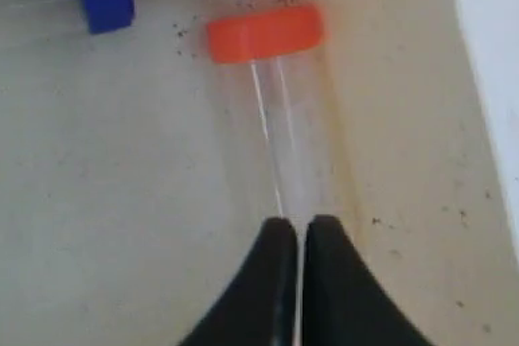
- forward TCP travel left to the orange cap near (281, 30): 9.8cm
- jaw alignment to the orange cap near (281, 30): left 0.7cm; up 1.7cm
